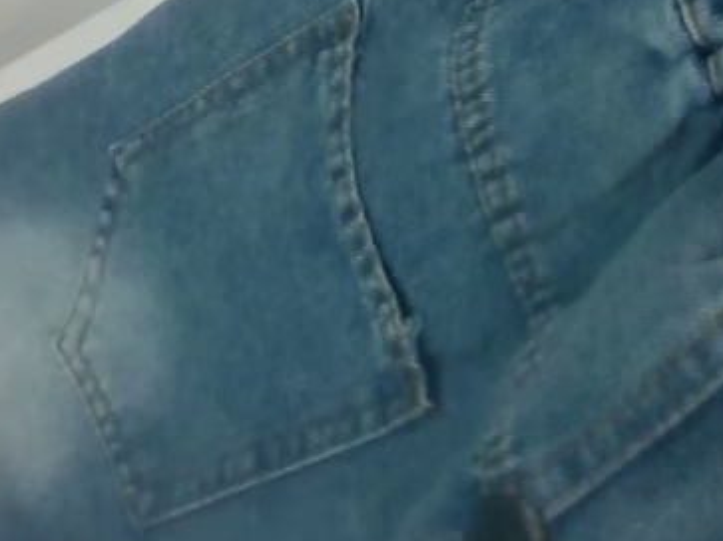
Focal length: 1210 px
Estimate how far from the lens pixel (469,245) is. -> That's 0.289 m.
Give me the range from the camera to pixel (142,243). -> 0.377 m.
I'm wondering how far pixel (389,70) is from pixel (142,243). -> That's roughly 0.105 m.
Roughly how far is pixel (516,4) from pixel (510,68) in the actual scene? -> I get 0.017 m.
